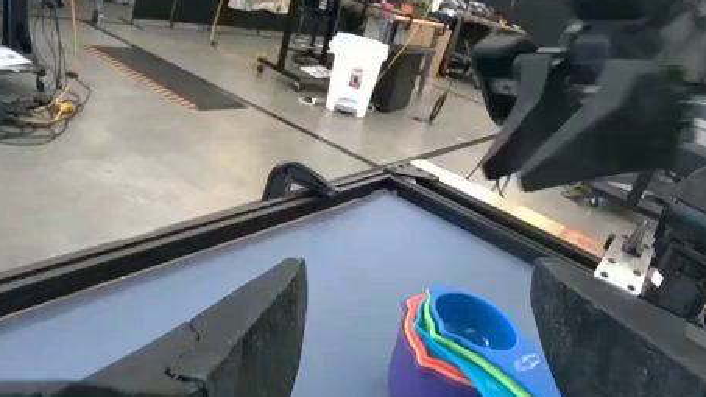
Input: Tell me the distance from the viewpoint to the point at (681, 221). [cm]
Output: 49.1 cm
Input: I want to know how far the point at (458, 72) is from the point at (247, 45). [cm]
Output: 249.5 cm
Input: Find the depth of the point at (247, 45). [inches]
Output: 219.6 in
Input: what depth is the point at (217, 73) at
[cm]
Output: 430.6 cm
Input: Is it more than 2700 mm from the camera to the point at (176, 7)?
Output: Yes
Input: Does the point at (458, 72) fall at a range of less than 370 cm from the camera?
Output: No
